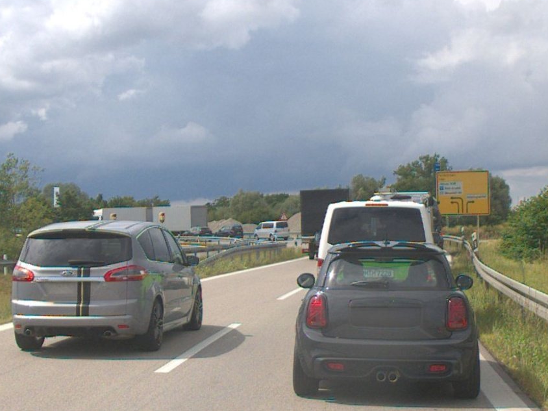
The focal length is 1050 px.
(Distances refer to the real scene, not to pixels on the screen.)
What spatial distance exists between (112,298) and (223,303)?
9.64m

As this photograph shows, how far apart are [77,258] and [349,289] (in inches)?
162

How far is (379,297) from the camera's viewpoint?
30.9 feet

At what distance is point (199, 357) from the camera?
41.7 ft

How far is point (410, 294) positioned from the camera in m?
9.39

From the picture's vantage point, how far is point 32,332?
1214cm

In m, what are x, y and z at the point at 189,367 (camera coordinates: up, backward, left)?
(-1.73, -11.72, 0.95)

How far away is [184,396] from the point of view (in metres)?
9.64

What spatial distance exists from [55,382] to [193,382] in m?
1.41

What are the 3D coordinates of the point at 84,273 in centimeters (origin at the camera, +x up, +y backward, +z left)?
(-75, -1216, 221)

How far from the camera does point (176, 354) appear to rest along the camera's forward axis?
509 inches

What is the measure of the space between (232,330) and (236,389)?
6.19 metres

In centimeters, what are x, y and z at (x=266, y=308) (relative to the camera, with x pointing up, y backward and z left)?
(-192, -2041, 15)

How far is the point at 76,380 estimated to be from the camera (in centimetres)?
1078

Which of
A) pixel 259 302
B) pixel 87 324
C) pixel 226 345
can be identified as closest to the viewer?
pixel 87 324

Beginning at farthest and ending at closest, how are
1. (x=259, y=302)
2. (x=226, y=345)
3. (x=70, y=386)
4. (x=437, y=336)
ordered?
(x=259, y=302)
(x=226, y=345)
(x=70, y=386)
(x=437, y=336)

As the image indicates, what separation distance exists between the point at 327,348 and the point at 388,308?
0.65m

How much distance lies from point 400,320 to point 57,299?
456cm

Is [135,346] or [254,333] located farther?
[254,333]

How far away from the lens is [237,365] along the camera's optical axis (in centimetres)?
1203

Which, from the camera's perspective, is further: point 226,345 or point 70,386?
point 226,345

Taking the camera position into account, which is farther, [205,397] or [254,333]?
[254,333]

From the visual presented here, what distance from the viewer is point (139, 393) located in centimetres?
981
